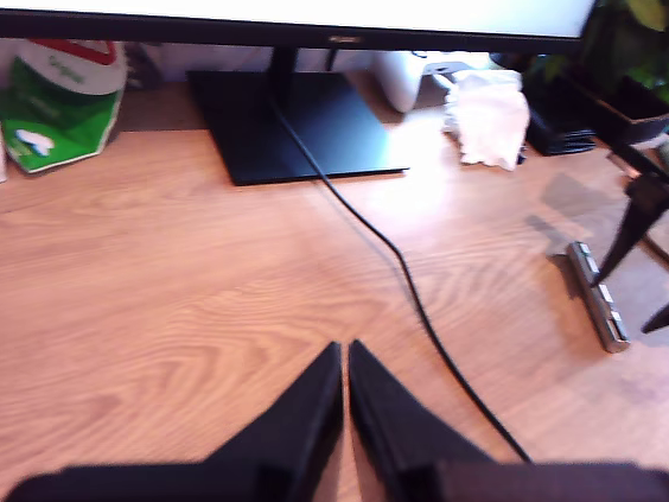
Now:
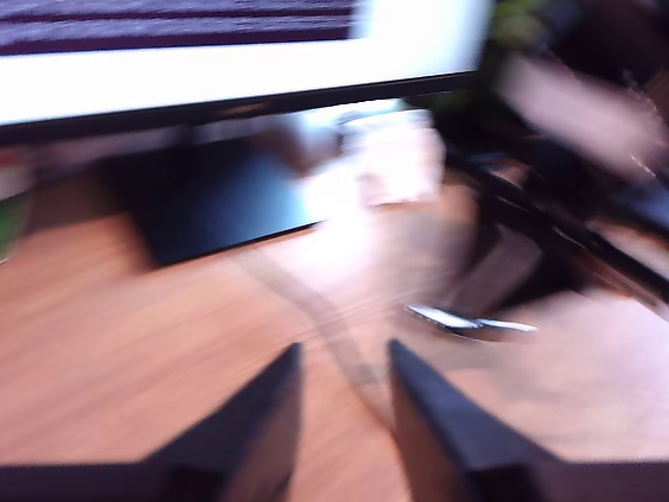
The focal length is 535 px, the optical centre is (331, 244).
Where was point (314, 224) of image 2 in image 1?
[395, 171]
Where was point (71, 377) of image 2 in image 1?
[148, 273]
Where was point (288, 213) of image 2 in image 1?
[371, 154]
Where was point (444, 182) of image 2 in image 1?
[523, 151]
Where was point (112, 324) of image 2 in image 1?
[189, 231]
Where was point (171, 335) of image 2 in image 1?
[243, 252]
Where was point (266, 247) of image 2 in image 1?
[341, 185]
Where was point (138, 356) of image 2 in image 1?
[211, 265]
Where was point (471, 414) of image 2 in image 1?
on the gripper
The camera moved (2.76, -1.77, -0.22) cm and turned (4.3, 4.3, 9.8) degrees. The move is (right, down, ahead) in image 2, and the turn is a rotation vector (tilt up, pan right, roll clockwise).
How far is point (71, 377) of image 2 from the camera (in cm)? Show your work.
Match in image 1: (148, 273)
Lens distortion: small
With the camera's turn undone = (148, 273) rotated by (-4.3, -4.3, -9.8) degrees = (112, 350)
Parallax in x = 112 - 71 = 41 px
Pixels from centre = 112 - 331 = -219 px
Depth = (focal length * move right - pixels from centre * move ahead) / parallax = (535 * 2.76 - (-219) * (-0.22)) / 41 = (1476.6 - 48.18) / 41 = 1428.42 / 41 = 34.8 cm
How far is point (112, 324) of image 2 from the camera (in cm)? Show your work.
Match in image 1: (189, 231)
Lens distortion: small
With the camera's turn undone = (189, 231) rotated by (-4.3, -4.3, -9.8) degrees = (148, 300)
Parallax in x = 148 - 112 = 36 px
Pixels from centre = 148 - 331 = -183 px
Depth = (focal length * move right - pixels from centre * move ahead) / parallax = (535 * 2.76 - (-183) * (-0.22)) / 36 = (1476.6 - 40.26) / 36 = 1436.34 / 36 = 39.9 cm
